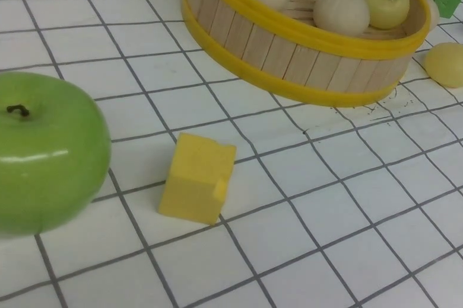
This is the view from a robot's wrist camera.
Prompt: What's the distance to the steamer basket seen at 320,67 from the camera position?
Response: Its depth is about 40.9 cm.

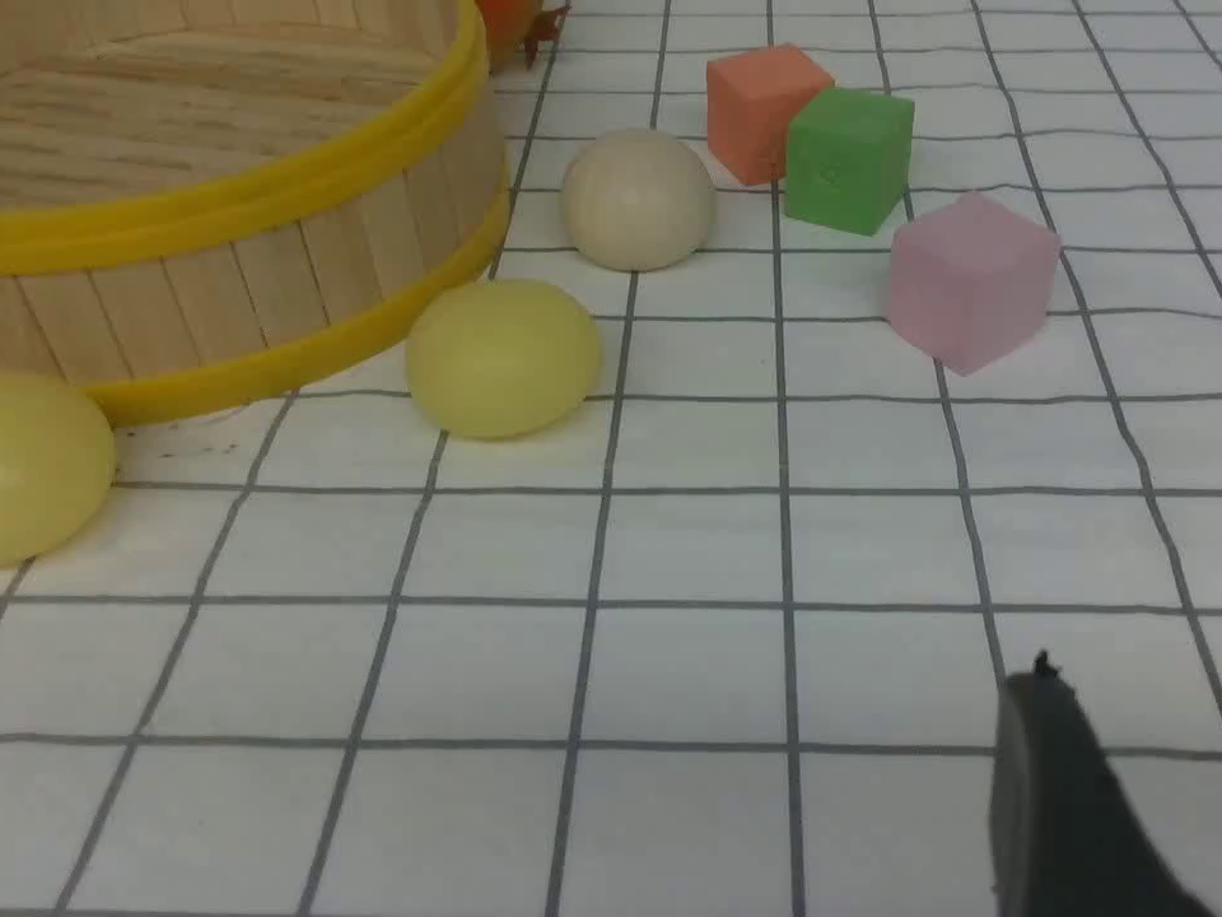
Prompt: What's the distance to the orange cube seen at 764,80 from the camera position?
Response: Its depth is about 40.1 cm.

